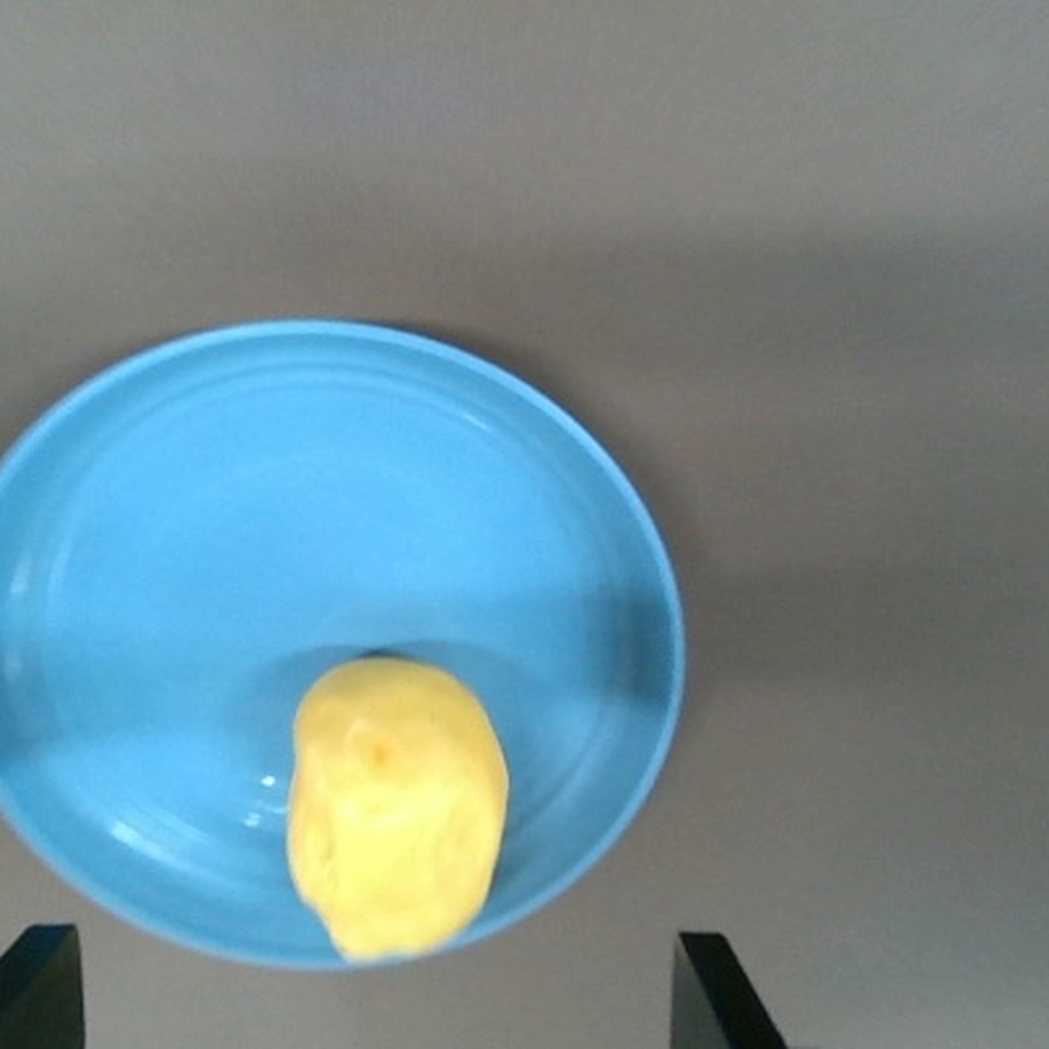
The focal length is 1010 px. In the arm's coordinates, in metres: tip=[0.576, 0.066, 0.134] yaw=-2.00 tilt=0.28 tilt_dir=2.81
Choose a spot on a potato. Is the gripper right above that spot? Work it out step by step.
Potato: at (398, 806)
Where the gripper would land: (397, 617)
Offset right in the picture ≈ 0.000 m
Offset up in the picture ≈ -0.036 m
Picture right, in the arm's axes = (cos(yaw), sin(yaw)) = (cos(-2.00), sin(-2.00)) = (-0.416, -0.909)
Picture up, in the arm's axes = (-sin(yaw), cos(yaw)) = (0.909, -0.416)
Move = offset right × picture right + offset up × picture up = 0.000 × (-0.416, -0.909) + (-0.036) × (0.909, -0.416) = (-0.033, 0.015) m
Goal = tip + move = (0.576, 0.066) + (-0.033, 0.015) = (0.543, 0.081) m
Distance to move = √((-0.033)² + 0.015²) = 0.036 m
Lined up (within 0.02 m)? 0.036 ≥ 0.02, so no
